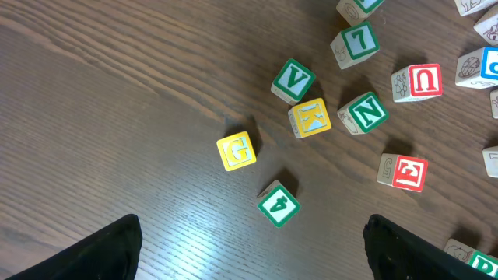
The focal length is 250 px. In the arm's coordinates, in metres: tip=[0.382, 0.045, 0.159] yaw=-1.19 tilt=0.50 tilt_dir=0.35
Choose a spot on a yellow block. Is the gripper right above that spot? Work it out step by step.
Yellow block: at (236, 150)
Spot straight below the gripper: (246, 179)
Error right in the image ≈ -0.010 m
Error up in the image ≈ 0.031 m
Image right, in the arm's axes = (cos(yaw), sin(yaw)) = (cos(-1.19), sin(-1.19)) = (0.372, -0.928)
Image up, in the arm's axes = (-sin(yaw), cos(yaw)) = (0.928, 0.372)
Move = error right × image right + error up × image up = -0.010 × (0.372, -0.928) + 0.031 × (0.928, 0.372) = (0.025, 0.021) m
New position = tip + move = (0.382, 0.045) + (0.025, 0.021) = (0.407, 0.066) m
Distance to move = √(0.025² + 0.021²) = 0.033 m
Lined up (within 0.02 m)? 0.033 ≥ 0.02, so no
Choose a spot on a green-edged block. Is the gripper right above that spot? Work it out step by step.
Green-edged block: at (278, 206)
Spot straight below the gripper: (246, 179)
Error right in the image ≈ 0.030 m
Error up in the image ≈ -0.020 m
Image right, in the arm's axes = (cos(yaw), sin(yaw)) = (cos(-1.19), sin(-1.19)) = (0.372, -0.928)
Image up, in the arm's axes = (-sin(yaw), cos(yaw)) = (0.928, 0.372)
Move = error right × image right + error up × image up = 0.030 × (0.372, -0.928) + (-0.020) × (0.928, 0.372) = (-0.007, -0.035) m
New position = tip + move = (0.382, 0.045) + (-0.007, -0.035) = (0.375, 0.010) m
Distance to move = √((-0.007)² + (-0.035)²) = 0.036 m
Lined up (within 0.02 m)? 0.036 ≥ 0.02, so no
